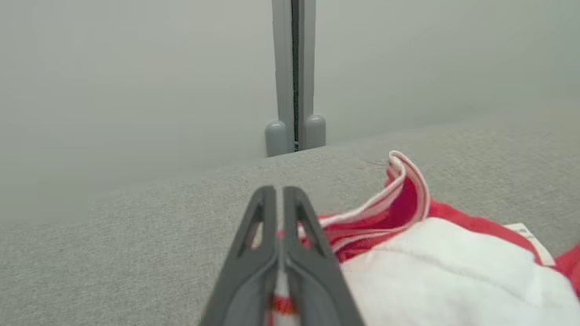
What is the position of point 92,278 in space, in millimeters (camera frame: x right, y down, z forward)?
(-122, 71, 233)

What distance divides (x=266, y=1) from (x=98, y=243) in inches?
16.55

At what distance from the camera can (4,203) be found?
1.928ft

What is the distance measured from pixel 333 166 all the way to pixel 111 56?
0.374m

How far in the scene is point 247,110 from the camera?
63.3 centimetres

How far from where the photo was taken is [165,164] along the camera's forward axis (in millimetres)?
638

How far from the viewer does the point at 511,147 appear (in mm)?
353

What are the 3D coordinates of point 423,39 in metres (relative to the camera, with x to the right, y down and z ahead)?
(0.227, -0.211, 0.658)

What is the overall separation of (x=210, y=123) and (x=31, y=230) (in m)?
0.366

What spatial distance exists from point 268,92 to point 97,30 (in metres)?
0.259

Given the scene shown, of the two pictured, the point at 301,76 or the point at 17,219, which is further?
the point at 301,76

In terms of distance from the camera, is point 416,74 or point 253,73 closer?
point 253,73

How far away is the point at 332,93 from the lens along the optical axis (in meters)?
0.663

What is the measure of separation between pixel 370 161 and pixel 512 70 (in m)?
0.576

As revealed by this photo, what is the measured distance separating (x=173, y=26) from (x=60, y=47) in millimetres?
149

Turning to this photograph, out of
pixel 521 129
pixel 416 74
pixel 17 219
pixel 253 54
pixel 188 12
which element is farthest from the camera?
pixel 416 74

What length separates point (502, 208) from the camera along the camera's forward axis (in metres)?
0.272

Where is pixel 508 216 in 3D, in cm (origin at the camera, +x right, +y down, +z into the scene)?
(15.1, 3.7, 26.4)

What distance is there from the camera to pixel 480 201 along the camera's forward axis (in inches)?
11.05

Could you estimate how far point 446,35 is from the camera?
0.667 m

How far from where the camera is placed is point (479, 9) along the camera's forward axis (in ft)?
2.157

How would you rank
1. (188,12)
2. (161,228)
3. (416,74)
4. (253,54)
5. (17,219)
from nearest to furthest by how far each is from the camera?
(161,228) → (17,219) → (188,12) → (253,54) → (416,74)

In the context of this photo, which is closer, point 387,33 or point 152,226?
point 152,226
